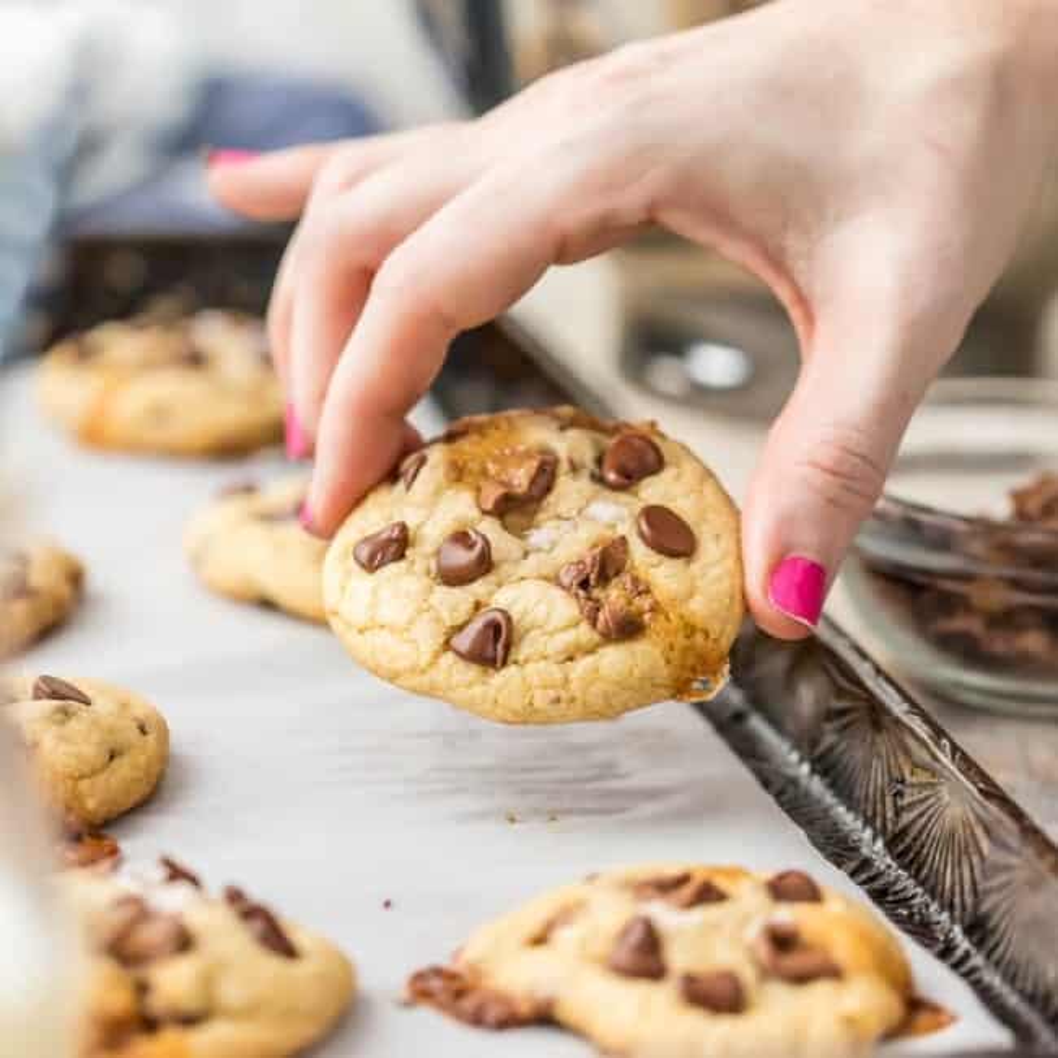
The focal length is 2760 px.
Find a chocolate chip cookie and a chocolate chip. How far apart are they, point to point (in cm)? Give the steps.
Chocolate chip cookie: at (682, 967), depth ≈ 39.8 cm
Chocolate chip: at (791, 956), depth ≈ 40.0 cm
Difference across the image ≈ 1.6 cm
Depth difference = 40.0 - 39.8 = 0.2 cm
Straight-line distance = sqrt(difference across the image^2 + depth difference^2) = sqrt(1.6^2 + 0.2^2) = 1.6 cm
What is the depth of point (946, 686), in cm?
54.2
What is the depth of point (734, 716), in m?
0.523
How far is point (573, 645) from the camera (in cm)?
46.8
